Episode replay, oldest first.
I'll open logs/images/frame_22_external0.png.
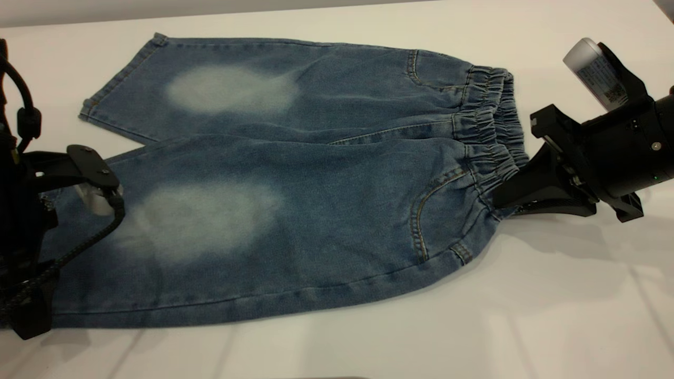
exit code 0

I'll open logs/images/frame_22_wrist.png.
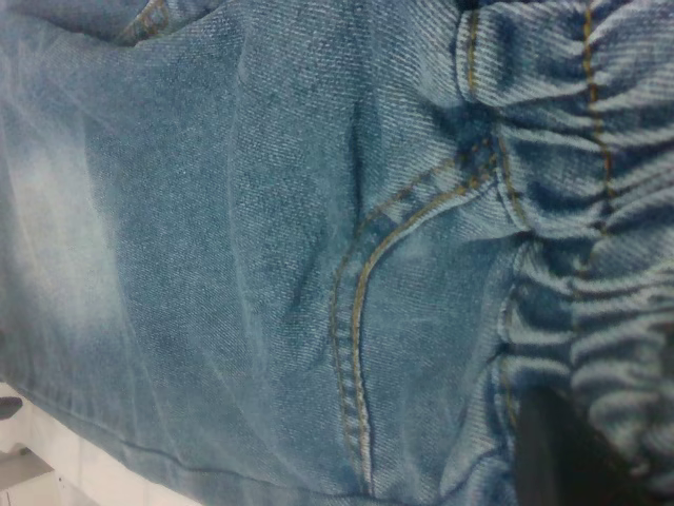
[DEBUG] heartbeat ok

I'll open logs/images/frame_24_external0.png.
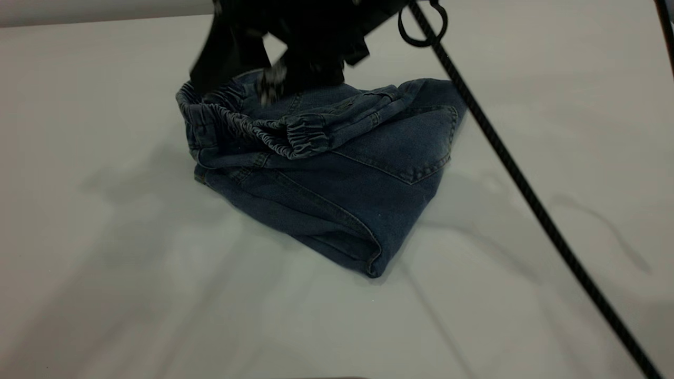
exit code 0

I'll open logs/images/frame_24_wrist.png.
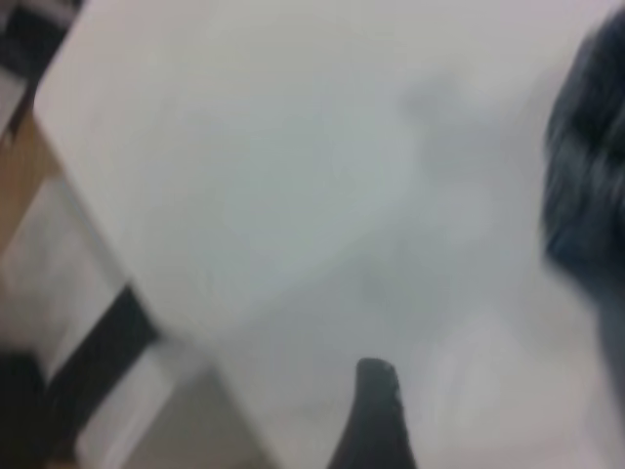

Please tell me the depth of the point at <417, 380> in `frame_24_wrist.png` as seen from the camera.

Approx. 36.2 centimeters.

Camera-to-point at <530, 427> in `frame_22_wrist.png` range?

Approx. 11.0 centimeters.

